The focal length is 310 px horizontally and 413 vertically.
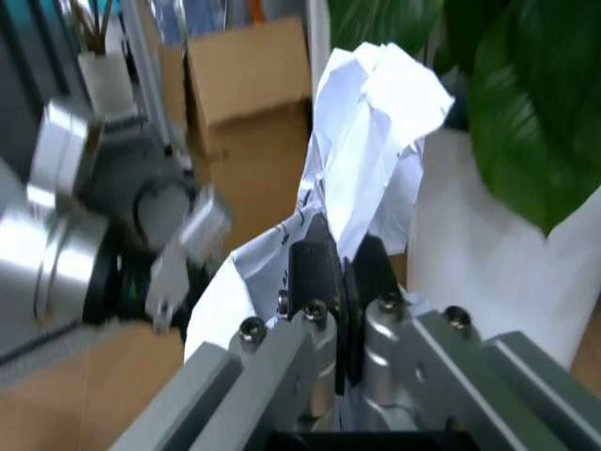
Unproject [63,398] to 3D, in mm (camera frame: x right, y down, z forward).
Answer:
(-594, 326, 772)

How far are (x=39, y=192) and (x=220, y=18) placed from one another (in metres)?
1.213

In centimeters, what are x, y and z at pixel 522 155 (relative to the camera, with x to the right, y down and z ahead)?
(27.9, -6.7, 37.3)

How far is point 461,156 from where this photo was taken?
0.496 m

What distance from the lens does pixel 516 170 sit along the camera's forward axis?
1.241 ft

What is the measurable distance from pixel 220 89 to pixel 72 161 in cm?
65.6

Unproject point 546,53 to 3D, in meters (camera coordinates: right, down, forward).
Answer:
(0.277, -0.146, 0.335)

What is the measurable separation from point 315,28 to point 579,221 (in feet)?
2.167

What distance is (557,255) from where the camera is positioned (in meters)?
0.476

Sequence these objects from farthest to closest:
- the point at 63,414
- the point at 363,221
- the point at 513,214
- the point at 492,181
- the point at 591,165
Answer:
the point at 63,414
the point at 513,214
the point at 492,181
the point at 591,165
the point at 363,221

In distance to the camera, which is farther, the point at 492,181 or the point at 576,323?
the point at 576,323

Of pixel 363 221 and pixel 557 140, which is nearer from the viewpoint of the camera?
pixel 363 221

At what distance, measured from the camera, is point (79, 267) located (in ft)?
0.748

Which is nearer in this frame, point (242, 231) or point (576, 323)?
point (576, 323)

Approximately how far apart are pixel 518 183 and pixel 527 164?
1.9 cm

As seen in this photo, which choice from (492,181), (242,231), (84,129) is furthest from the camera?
(242,231)

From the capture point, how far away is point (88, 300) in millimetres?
232

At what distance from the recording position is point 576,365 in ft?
2.123

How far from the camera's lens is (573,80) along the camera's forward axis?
317mm

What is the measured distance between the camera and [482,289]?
546 millimetres

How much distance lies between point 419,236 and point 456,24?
0.320 m

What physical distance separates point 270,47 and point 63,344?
2.976ft

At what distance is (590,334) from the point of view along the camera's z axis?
0.688 metres
